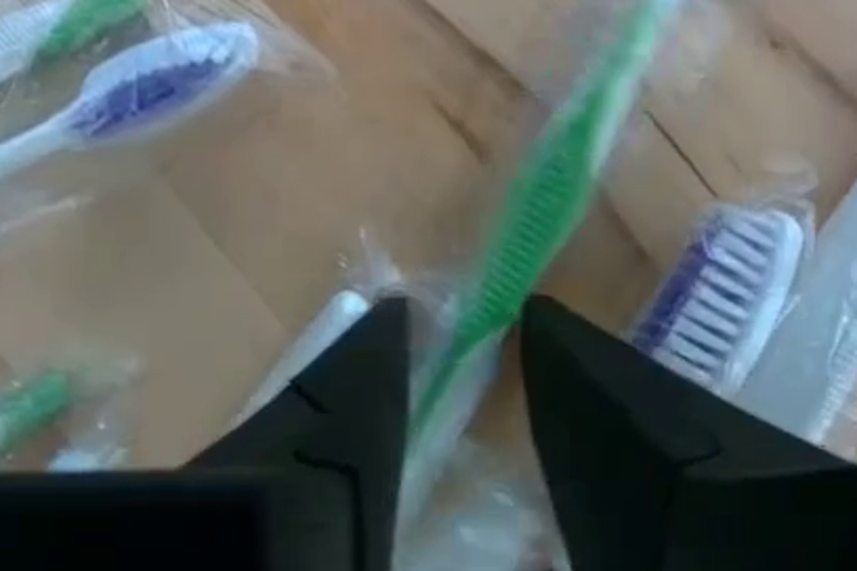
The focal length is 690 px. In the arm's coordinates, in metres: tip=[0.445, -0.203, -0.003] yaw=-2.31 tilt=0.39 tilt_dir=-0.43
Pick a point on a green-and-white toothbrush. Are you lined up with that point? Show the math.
Green-and-white toothbrush: pixel (555, 187)
Where the gripper would land: (481, 334)
Error right in the picture ≈ 0.011 m
Error up in the picture ≈ 0.024 m
Picture right, in the arm's axes = (cos(yaw), sin(yaw)) = (cos(-2.31), sin(-2.31)) = (-0.674, -0.739)
Picture up, in the arm's axes = (-sin(yaw), cos(yaw)) = (0.739, -0.674)
Move = error right × picture right + error up × picture up = 0.011 × (-0.674, -0.739) + 0.024 × (0.739, -0.674) = (0.010, -0.024) m
Goal = tip + move = (0.445, -0.203) + (0.010, -0.024) = (0.455, -0.227) m
Length of the move = √(0.010² + (-0.024)²) = 0.026 m
Lined up (within 0.02 m)? 0.026 ≥ 0.02, so no
